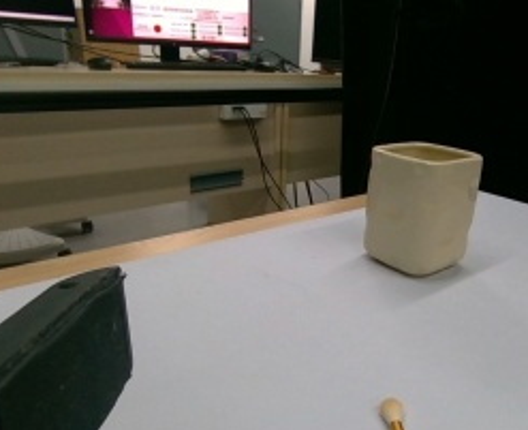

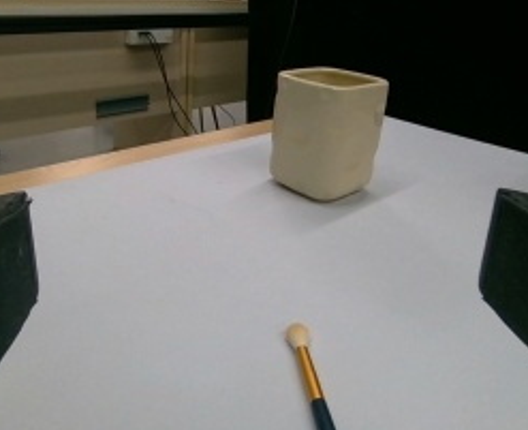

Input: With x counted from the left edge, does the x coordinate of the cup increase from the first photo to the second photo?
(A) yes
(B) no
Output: B
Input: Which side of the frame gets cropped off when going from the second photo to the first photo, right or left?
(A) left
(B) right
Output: B
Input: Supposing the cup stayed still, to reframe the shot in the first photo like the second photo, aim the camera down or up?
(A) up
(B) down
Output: B
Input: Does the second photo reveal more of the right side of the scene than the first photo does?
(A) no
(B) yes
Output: B
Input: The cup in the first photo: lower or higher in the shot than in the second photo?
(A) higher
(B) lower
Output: B
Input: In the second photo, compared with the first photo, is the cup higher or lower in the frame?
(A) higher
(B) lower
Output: A
